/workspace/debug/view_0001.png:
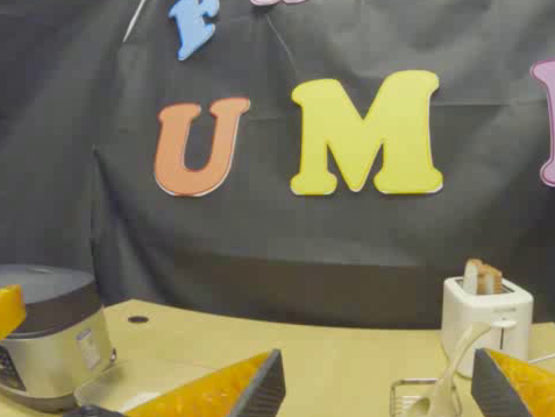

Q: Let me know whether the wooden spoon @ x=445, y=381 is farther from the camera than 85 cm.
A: no
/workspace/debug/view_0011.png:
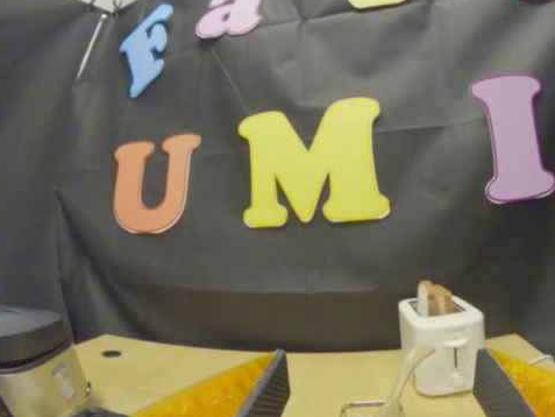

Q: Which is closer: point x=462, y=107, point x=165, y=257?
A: point x=462, y=107
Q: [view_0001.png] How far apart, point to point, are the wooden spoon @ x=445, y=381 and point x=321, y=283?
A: ~54 cm
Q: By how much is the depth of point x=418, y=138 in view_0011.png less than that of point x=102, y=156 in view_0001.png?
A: 45 cm
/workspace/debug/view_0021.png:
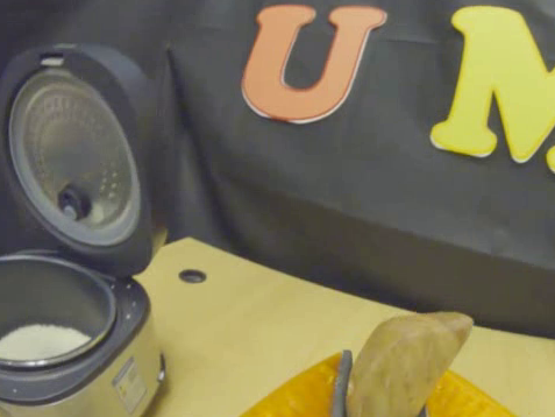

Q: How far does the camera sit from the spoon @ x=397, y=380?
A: ~10 cm
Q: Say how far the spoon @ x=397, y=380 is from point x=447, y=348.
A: ~2 cm
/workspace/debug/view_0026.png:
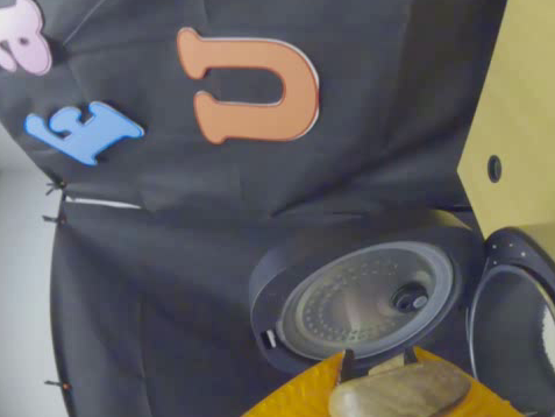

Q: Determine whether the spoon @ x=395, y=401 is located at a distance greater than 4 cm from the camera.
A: yes
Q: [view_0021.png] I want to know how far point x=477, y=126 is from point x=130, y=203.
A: ~56 cm
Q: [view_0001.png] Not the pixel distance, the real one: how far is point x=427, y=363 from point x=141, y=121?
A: ~116 cm
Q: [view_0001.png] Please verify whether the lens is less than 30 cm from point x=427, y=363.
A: no
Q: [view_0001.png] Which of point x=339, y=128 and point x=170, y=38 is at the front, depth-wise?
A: point x=339, y=128
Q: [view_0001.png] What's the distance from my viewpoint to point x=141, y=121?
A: ~122 cm
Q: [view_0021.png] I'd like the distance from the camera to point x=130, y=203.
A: ~36 cm
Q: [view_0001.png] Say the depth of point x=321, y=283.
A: ~88 cm
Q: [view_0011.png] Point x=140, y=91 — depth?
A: ~119 cm
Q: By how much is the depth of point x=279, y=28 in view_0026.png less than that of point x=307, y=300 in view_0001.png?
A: 26 cm
